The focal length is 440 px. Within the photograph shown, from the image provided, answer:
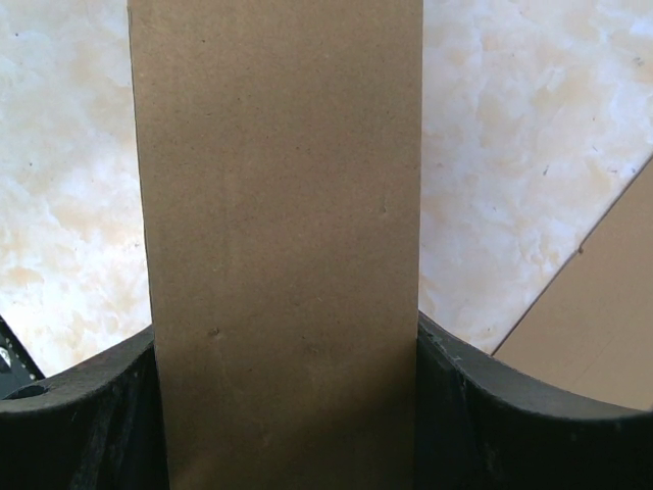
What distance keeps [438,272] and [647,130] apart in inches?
6.19

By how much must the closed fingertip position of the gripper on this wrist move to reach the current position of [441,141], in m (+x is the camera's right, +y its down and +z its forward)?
(0.081, -0.086, 0.130)

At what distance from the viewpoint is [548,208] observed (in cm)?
28.9

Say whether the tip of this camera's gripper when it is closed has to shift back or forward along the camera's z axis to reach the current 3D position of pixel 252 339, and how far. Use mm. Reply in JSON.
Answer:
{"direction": "back", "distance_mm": 48}

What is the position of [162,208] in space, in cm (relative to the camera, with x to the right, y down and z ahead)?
(-3.6, -0.8, 9.5)

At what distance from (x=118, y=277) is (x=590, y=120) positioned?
1.044 feet

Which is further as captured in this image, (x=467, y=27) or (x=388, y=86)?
(x=467, y=27)

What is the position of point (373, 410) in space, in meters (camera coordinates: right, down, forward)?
(0.011, 0.040, 0.108)

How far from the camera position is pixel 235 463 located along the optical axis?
0.104m

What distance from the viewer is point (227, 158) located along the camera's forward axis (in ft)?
0.312

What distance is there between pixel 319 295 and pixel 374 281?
13 mm

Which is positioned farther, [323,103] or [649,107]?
[649,107]

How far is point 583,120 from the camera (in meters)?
0.280

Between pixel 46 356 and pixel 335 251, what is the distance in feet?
0.934

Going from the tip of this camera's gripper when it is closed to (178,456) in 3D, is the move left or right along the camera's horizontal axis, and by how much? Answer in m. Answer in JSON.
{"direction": "left", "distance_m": 0.025}

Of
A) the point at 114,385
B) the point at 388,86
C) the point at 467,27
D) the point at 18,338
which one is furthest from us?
the point at 18,338

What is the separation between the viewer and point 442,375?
9.3cm

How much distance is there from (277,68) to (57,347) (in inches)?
11.25

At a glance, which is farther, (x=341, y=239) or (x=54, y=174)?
(x=54, y=174)

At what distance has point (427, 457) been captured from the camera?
10.5 centimetres

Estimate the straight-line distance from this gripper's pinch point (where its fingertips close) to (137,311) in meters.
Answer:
0.186

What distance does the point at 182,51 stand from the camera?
0.091 m

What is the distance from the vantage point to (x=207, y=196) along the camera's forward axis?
9.6cm

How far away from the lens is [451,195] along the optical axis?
285mm

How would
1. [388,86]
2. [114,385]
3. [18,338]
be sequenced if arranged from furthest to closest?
[18,338]
[388,86]
[114,385]

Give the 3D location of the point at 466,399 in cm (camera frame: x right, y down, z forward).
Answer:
(2.5, 2.8, 8.0)
